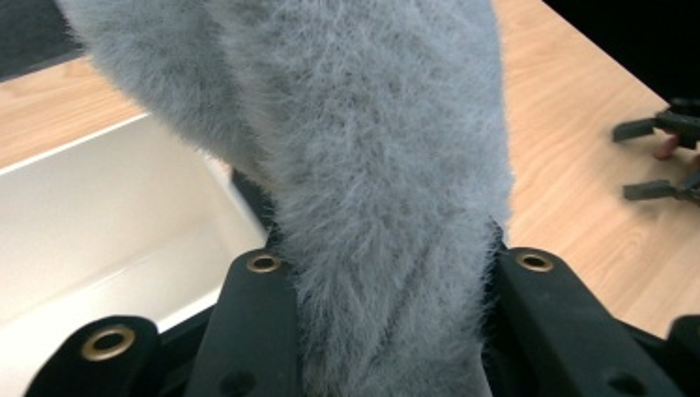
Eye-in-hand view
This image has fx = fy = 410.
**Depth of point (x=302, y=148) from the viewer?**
approx. 2.9 in

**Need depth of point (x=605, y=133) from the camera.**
approx. 19.5 in

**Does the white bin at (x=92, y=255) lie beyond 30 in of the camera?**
no

